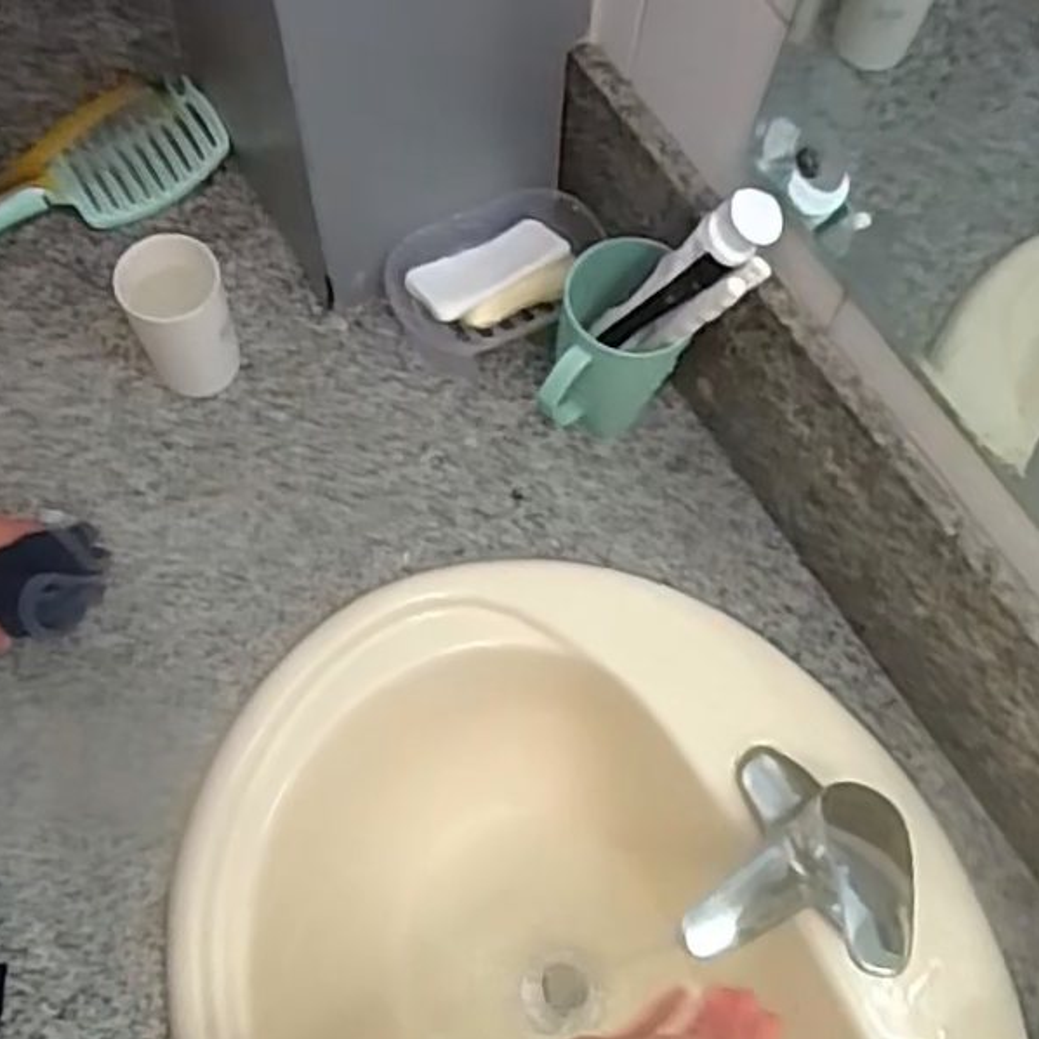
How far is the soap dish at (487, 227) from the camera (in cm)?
73.9
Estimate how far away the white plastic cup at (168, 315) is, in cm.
69.9
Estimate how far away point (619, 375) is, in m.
0.65
